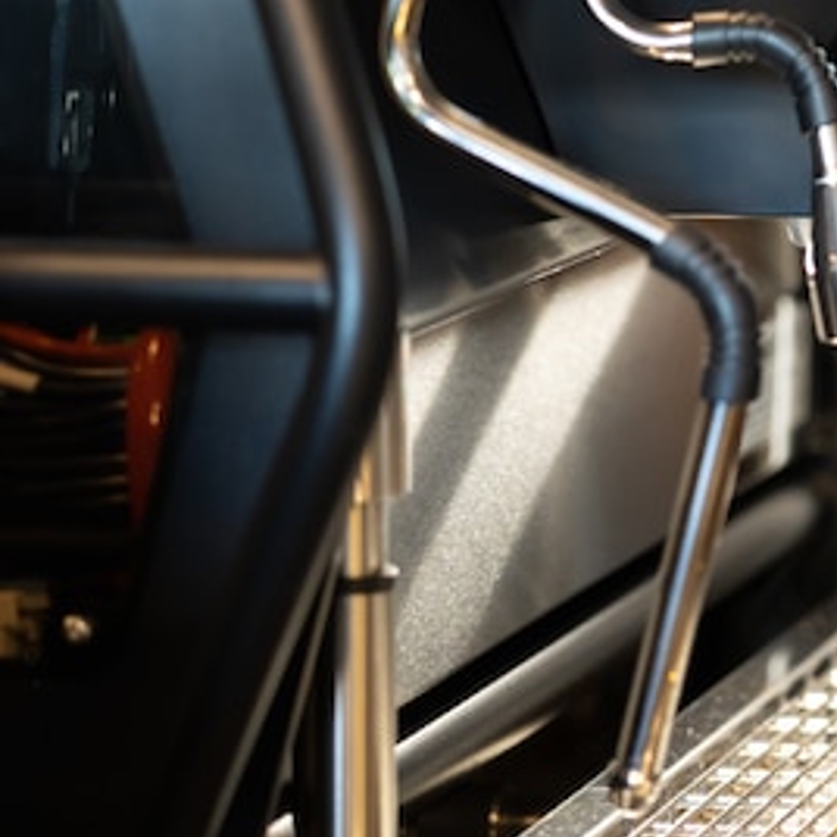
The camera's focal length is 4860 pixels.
Operator: Give the 3D distance separating the metal tube seen at (679,604) and the chrome steam wand seen at (673,248). Tell me briefly.
Robot: Roughly 9 centimetres.
Operator: Okay, and how long is the metal tube seen at (679,604)? Tell me briefly.
Robot: Approximately 11 centimetres.
Operator: How much jaw opening does the metal tube seen at (679,604) require? Answer in a sentence.
Robot: That'd be about 1 centimetre.
